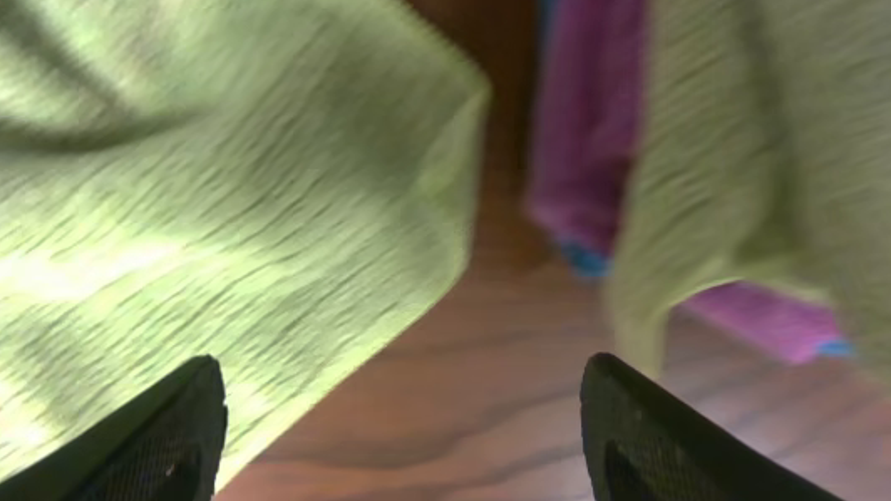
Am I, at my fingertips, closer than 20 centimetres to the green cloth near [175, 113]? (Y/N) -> Y.
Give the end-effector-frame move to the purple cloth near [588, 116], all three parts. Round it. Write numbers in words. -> Right by six centimetres, then up by two centimetres, then forward by nine centimetres.
